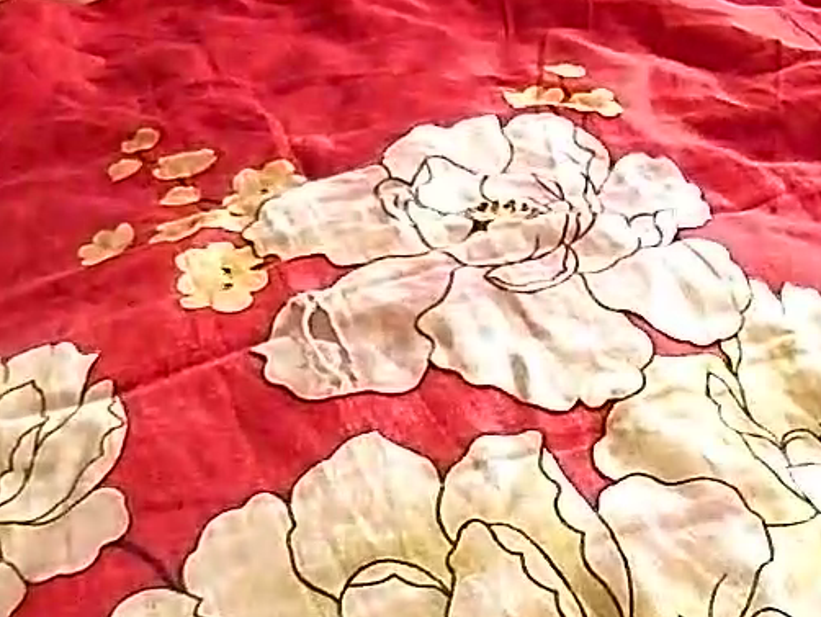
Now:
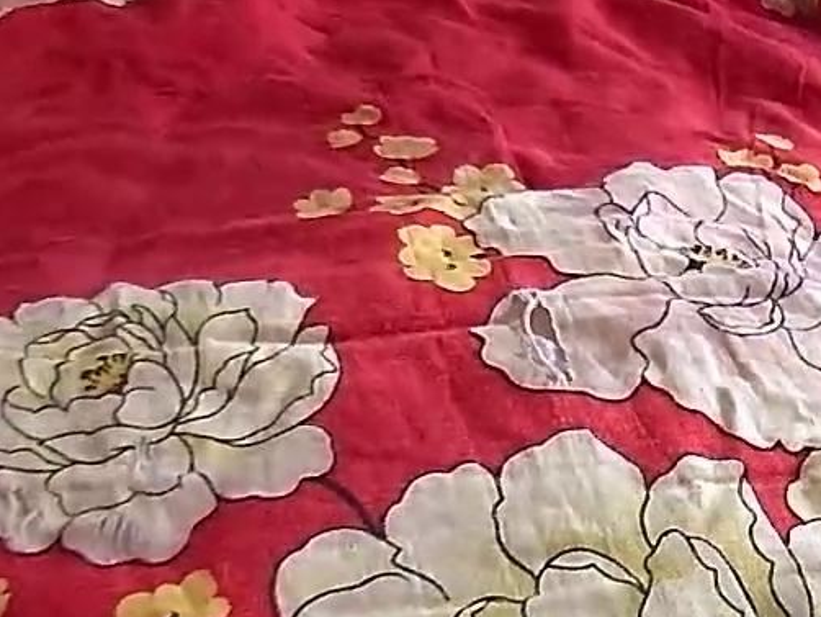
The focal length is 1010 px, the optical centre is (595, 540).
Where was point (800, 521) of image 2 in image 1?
[609, 481]
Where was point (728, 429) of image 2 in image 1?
[523, 398]
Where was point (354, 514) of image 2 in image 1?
[153, 572]
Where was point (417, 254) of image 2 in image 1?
[196, 279]
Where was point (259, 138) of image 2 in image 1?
[47, 186]
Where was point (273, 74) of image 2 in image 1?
[57, 114]
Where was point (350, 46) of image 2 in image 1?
[130, 66]
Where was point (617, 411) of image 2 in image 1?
[405, 404]
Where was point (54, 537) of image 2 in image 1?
out of view
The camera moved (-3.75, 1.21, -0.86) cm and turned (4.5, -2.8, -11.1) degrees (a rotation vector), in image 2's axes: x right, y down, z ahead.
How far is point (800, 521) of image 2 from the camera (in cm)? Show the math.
Match in image 1: (609, 481)
Lens distortion: small
Corrected for the turn = (609, 481) rotated by (-4.5, 2.8, 11.1) degrees = (662, 568)
Shift in x = 662 - 800 = -138 px
Pixels from centre = 662 - 595 = 67 px
Depth = (focal length * move right - pixels from centre * move ahead) / shift = (1010 * (-3.75) - 67 * (-0.86)) / (-138) = (-3787.5 - (-57.62)) / (-138) = -3729.88 / (-138) = 27.0 cm
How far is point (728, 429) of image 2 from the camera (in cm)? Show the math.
Match in image 1: (523, 398)
Lens distortion: small
Corrected for the turn = (523, 398) rotated by (-4.5, 2.8, 11.1) degrees = (593, 472)
Shift in x = 593 - 728 = -135 px
Pixels from centre = 593 - 595 = -2 px
Depth = (focal length * move right - pixels from centre * move ahead) / shift = (1010 * (-3.75) - (-2) * (-0.86)) / (-135) = (-3787.5 - 1.72) / (-135) = -3789.22 / (-135) = 28.1 cm
